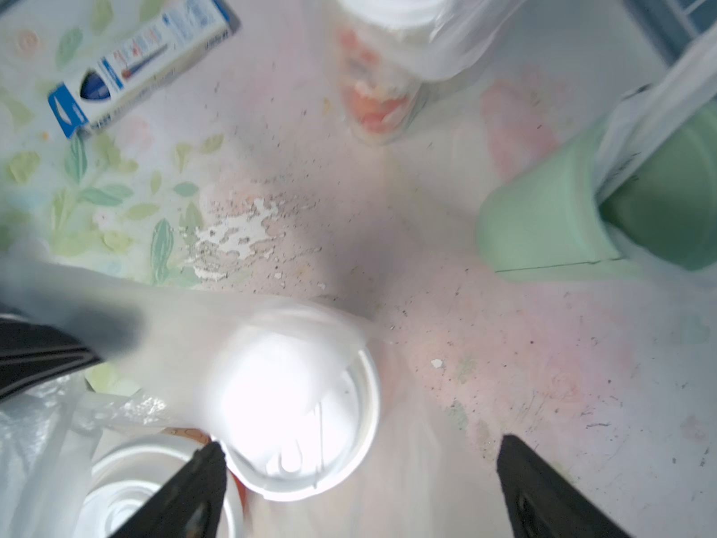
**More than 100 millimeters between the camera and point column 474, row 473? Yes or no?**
yes

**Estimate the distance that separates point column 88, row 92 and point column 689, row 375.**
about 712 millimeters

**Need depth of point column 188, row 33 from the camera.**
about 322 millimeters

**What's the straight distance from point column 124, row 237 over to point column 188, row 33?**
about 212 millimeters

